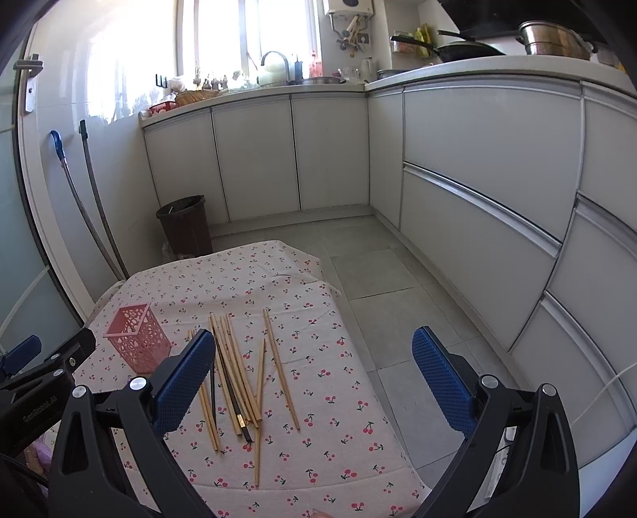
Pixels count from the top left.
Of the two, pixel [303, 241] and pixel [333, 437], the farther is pixel [303, 241].
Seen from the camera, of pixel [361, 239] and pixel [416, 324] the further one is pixel [361, 239].
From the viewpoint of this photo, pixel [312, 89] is 981 millimetres away.
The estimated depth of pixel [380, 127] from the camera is 1009 millimetres.
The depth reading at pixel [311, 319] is 421 millimetres.
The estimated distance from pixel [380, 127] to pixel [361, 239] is 564 millimetres.
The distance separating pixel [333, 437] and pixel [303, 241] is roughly 1035 millimetres.
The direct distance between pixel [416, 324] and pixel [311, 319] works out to 446 millimetres.
